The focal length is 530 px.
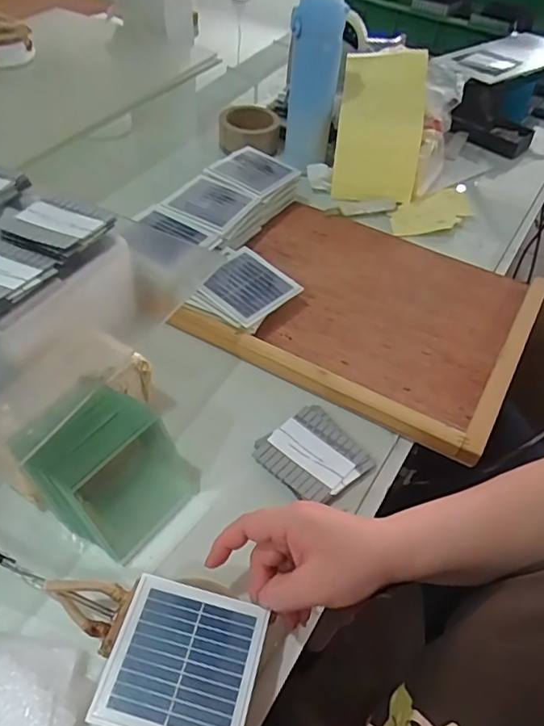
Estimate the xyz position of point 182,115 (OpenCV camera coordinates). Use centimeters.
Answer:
(-18.5, -50.3, 111.4)

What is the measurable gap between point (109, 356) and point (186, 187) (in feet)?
1.077

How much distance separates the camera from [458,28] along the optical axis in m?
1.317

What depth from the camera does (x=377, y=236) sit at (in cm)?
74.3

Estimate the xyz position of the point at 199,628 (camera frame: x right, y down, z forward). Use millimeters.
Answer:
(-50, 182, 349)

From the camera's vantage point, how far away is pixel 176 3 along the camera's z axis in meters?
1.048

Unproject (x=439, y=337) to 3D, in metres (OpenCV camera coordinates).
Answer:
(0.189, -0.027, 0.608)

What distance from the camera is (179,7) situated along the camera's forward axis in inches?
41.25

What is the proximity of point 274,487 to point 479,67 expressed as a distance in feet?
2.947

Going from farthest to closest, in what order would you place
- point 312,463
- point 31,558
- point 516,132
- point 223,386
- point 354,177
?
point 516,132 → point 354,177 → point 223,386 → point 312,463 → point 31,558

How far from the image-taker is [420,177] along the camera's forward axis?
805 millimetres

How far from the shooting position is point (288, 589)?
334 millimetres

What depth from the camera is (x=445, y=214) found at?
0.786 meters

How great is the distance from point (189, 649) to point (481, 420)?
1.077 ft

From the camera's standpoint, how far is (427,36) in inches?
55.85

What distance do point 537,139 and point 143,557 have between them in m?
0.966

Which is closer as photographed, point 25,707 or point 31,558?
point 25,707

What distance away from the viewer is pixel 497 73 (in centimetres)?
94.6

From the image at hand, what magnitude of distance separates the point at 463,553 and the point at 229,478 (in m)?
0.208

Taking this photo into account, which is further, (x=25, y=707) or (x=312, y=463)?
(x=312, y=463)

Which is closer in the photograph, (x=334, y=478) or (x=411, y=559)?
(x=411, y=559)

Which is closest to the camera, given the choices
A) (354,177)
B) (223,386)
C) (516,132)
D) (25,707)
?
(25,707)

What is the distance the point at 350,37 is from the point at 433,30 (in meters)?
0.454
